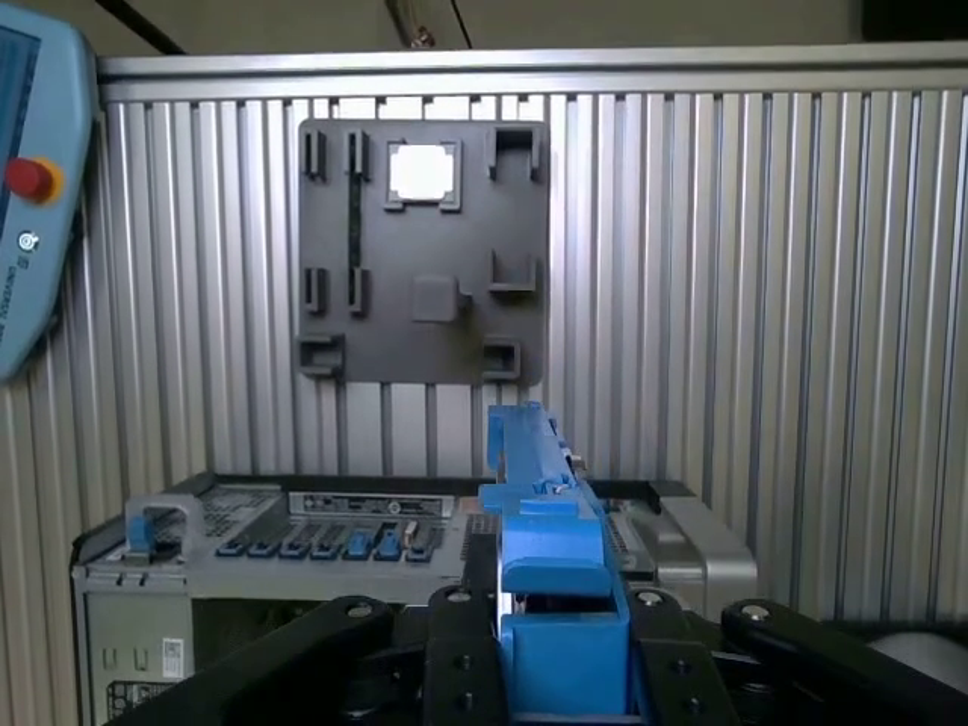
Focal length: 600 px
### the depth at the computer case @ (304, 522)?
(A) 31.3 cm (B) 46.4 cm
B

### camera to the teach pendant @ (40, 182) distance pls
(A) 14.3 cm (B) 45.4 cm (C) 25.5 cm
B

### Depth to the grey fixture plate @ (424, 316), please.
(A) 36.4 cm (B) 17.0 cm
A

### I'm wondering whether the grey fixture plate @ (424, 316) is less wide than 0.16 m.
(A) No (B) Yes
A

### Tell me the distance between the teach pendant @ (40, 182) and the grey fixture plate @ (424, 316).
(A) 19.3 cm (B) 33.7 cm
B

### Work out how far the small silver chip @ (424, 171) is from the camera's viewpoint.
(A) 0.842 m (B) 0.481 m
B

